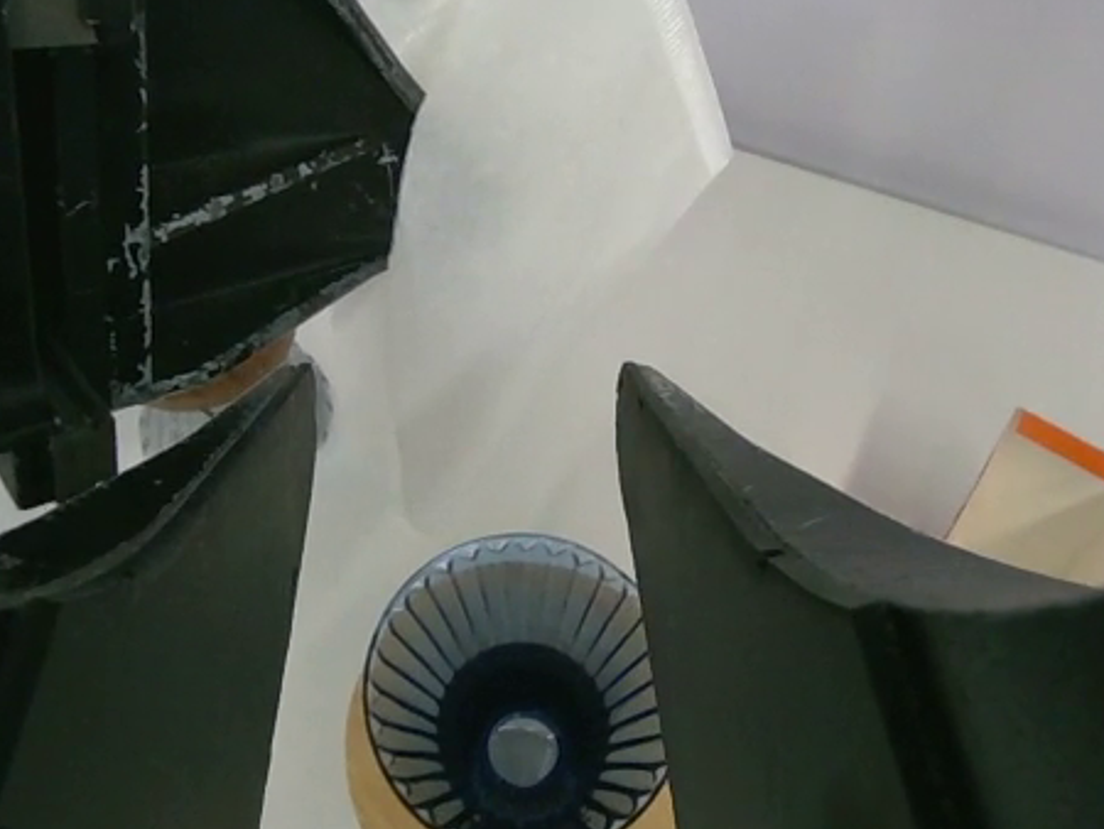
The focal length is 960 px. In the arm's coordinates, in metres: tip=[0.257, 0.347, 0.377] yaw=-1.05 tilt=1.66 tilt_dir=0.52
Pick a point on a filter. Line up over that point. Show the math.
Filter: pixel (511, 685)
Spot straight below the gripper: (510, 811)
Gap right in the image ≈ 0.001 m
Gap up in the image ≈ 0.041 m
Image right, in the arm's axes = (cos(yaw), sin(yaw)) = (cos(-1.05), sin(-1.05)) = (0.498, -0.867)
Image up, in the arm's axes = (-sin(yaw), cos(yaw)) = (0.867, 0.498)
Move = gap right × image right + gap up × image up = 0.001 × (0.498, -0.867) + 0.041 × (0.867, 0.498) = (0.036, 0.020) m
Target = tip + move = (0.257, 0.347) + (0.036, 0.020) = (0.293, 0.367) m
Distance to move = √(0.036² + 0.020²) = 0.041 m
Lined up before the move (within 0.02 m)? 0.041 ≥ 0.02, so no
